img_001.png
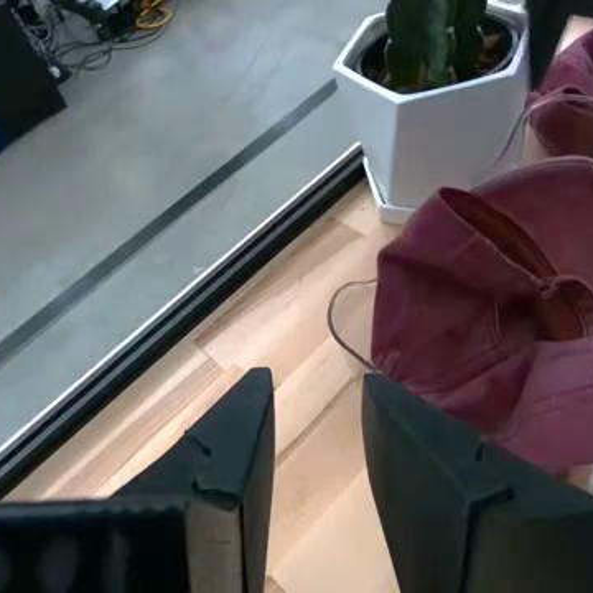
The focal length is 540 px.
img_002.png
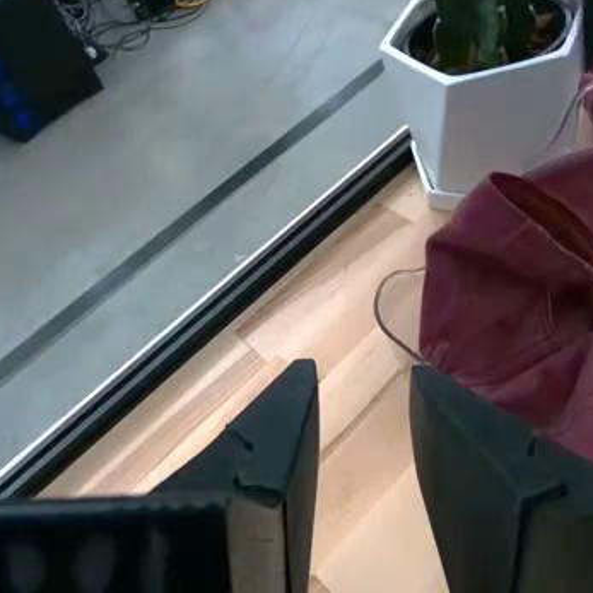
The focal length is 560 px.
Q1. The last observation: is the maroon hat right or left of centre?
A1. right

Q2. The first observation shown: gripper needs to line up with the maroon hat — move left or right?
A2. right

